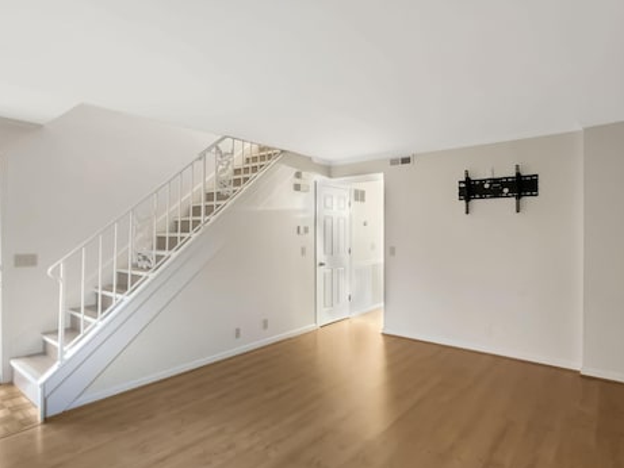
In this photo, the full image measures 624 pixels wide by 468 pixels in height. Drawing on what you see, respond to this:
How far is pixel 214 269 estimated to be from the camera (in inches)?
169

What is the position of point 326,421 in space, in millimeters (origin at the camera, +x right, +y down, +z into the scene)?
(116, 1435, 2817)

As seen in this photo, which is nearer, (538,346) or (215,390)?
(215,390)

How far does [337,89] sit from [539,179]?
8.44ft

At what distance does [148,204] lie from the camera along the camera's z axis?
4709 mm

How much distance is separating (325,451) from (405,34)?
256 centimetres

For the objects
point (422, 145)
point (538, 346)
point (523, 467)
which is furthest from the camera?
point (422, 145)

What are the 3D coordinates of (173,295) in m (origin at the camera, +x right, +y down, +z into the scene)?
(-1.38, 0.63, 3.87)

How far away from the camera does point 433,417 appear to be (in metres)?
2.85

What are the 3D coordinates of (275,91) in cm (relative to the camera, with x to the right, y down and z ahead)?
(-27, -107, 306)

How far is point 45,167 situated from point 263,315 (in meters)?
2.77

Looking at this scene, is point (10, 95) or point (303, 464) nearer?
point (303, 464)

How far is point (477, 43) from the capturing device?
2323 millimetres

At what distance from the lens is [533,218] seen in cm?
418

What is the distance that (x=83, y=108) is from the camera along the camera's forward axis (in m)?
4.21

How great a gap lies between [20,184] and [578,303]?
18.4 feet

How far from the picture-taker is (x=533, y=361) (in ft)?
13.3

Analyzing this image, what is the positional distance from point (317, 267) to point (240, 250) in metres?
1.47

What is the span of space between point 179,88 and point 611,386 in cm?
452

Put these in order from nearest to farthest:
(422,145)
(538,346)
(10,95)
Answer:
(10,95) → (538,346) → (422,145)

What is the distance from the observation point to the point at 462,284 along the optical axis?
464 cm

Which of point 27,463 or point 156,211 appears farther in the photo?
point 156,211

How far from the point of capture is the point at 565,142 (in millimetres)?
4026
